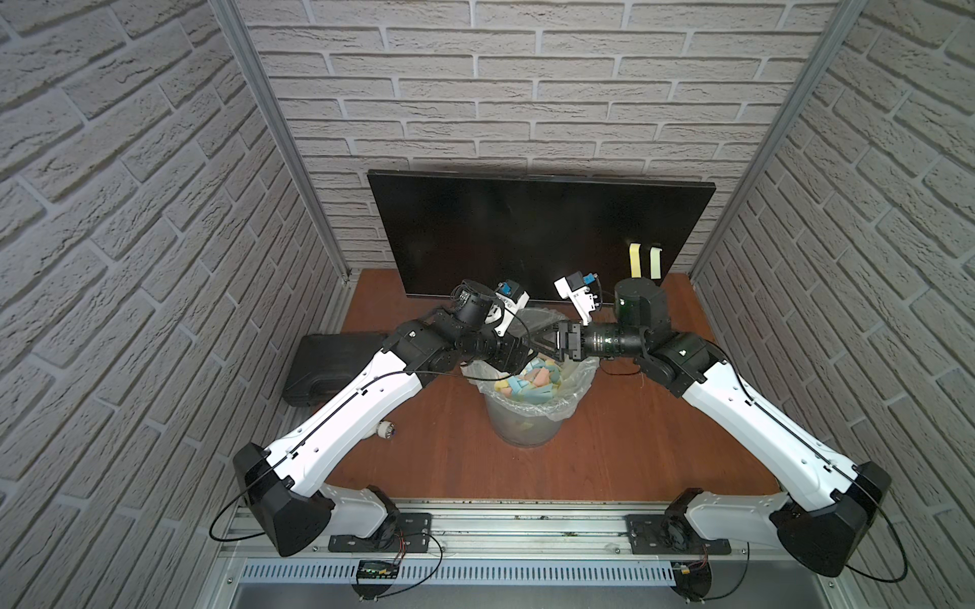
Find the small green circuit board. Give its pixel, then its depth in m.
(367, 569), 0.734 m
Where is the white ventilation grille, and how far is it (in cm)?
(330, 573), 71.5 cm
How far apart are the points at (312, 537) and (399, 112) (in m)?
0.85
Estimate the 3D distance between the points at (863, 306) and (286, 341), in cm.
125.3
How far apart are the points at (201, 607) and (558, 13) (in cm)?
131.8
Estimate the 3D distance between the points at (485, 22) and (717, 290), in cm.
96.8
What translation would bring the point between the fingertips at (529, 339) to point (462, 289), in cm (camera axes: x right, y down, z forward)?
-10.7, -8.2, -12.5
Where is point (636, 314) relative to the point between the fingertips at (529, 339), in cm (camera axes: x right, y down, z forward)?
14.4, -4.5, -12.5
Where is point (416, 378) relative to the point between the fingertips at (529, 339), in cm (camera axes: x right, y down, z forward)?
-15.9, 3.5, -18.4
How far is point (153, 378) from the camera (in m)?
0.58
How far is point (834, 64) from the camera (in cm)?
75.5
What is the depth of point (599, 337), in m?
0.58
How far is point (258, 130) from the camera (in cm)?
82.5
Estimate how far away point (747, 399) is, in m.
0.46
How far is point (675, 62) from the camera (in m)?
0.79
